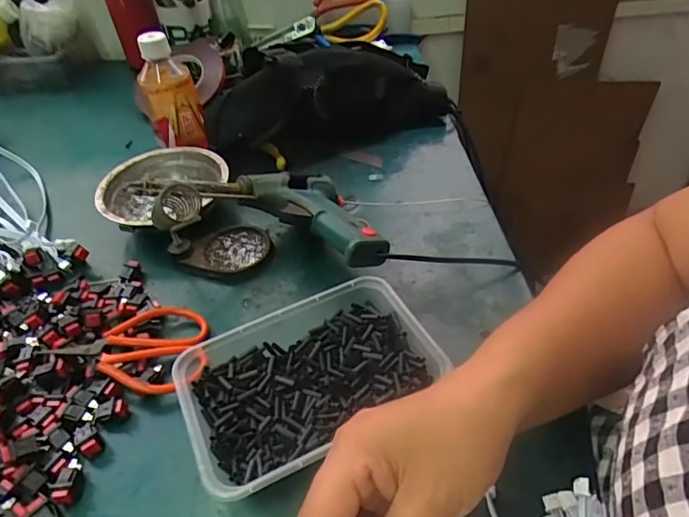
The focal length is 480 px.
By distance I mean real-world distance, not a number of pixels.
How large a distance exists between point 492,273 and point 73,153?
1.715ft

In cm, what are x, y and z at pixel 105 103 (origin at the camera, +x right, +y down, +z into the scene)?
(-34.4, -22.2, 68.9)

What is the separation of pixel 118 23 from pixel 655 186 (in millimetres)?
997

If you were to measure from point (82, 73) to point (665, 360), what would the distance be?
2.716 ft

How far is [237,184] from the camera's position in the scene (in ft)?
1.404

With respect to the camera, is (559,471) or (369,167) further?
(369,167)

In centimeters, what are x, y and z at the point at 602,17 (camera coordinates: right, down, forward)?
(40.7, -38.0, 75.8)

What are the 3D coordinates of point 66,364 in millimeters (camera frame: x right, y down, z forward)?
(-206, 78, 355)

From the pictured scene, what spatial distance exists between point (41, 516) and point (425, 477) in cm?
23.6

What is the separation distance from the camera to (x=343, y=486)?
0.202 metres

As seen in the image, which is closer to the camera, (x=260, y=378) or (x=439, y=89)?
(x=260, y=378)

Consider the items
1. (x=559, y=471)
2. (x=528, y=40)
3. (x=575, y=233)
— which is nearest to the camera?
(x=559, y=471)

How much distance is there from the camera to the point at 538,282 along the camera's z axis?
3.430ft

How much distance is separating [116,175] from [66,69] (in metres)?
0.341

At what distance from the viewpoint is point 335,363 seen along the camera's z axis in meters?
0.346

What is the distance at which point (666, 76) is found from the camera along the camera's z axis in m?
0.757

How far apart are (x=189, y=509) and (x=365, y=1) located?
0.602 meters

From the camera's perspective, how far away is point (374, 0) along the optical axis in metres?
0.618

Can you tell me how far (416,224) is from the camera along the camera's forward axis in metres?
0.465

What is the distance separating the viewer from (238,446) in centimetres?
30.0

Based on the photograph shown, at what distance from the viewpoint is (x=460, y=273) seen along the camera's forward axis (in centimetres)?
41.5

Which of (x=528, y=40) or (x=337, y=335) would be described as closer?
(x=337, y=335)

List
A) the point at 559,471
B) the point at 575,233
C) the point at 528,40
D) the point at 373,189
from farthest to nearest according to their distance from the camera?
1. the point at 575,233
2. the point at 528,40
3. the point at 373,189
4. the point at 559,471
